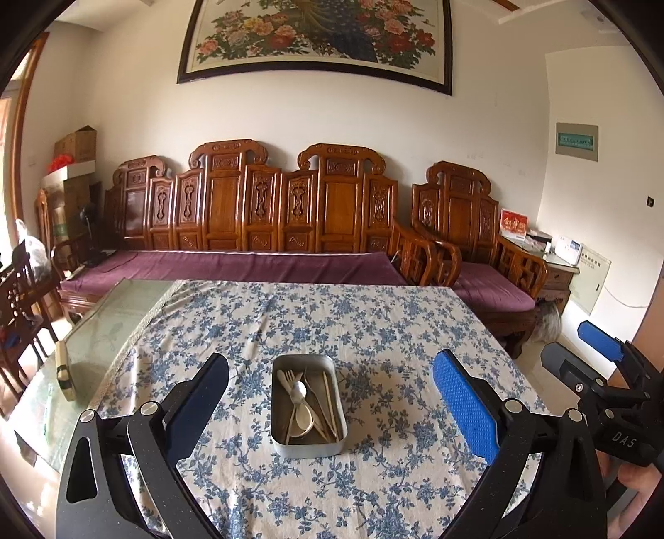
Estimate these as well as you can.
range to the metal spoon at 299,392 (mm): 437
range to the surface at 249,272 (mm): 1197
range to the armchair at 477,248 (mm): 1561
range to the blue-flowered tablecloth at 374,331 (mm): 682
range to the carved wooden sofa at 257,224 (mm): 1440
